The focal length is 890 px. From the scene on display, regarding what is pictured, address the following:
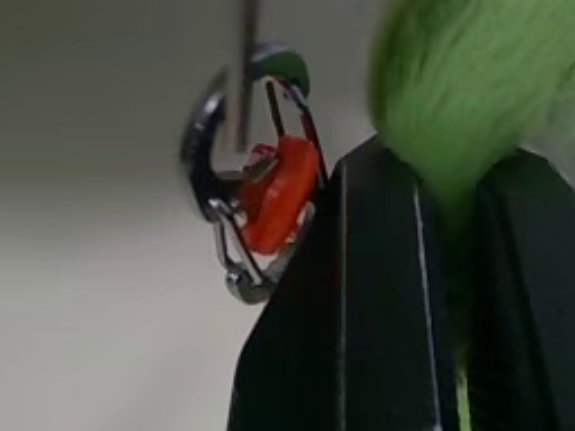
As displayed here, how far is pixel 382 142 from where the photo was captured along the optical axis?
0.282ft

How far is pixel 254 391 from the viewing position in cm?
6.7

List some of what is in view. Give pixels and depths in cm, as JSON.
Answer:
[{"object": "green plush keychain", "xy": [517, 54], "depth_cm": 8.4}]

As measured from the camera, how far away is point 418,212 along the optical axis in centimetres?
7.7

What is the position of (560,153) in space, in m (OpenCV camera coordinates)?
(0.030, -0.007, 0.095)

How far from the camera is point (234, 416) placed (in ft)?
0.218

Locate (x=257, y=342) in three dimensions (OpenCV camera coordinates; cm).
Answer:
(-0.2, 0.9, 7.0)

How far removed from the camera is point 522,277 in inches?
2.78

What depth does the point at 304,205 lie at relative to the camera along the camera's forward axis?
0.311ft

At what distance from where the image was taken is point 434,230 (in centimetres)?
7.8

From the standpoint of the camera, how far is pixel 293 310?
0.071 m

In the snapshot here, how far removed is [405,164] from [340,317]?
20 mm
